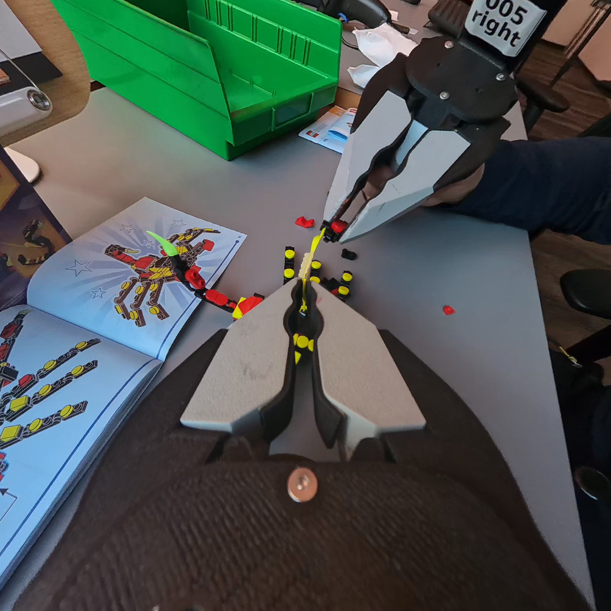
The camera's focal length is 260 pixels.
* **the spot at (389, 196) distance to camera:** 0.152 m
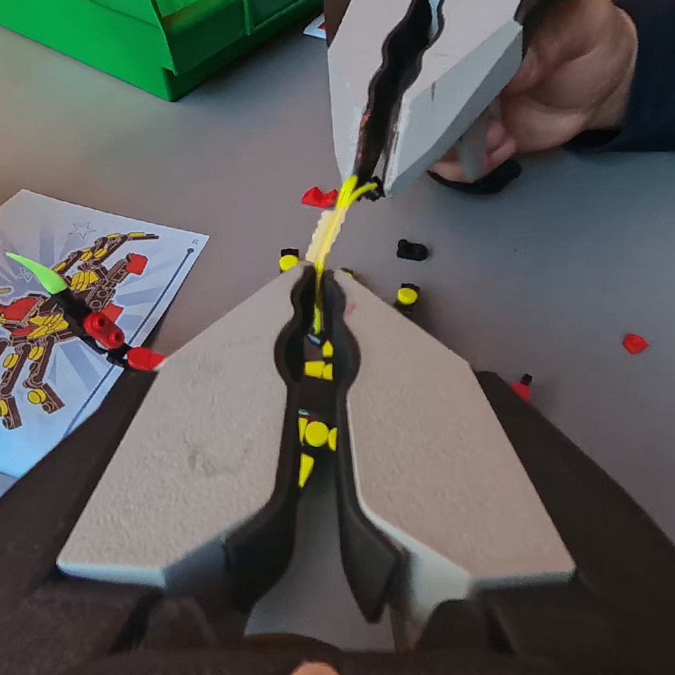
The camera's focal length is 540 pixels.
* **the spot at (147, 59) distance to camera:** 0.303 m
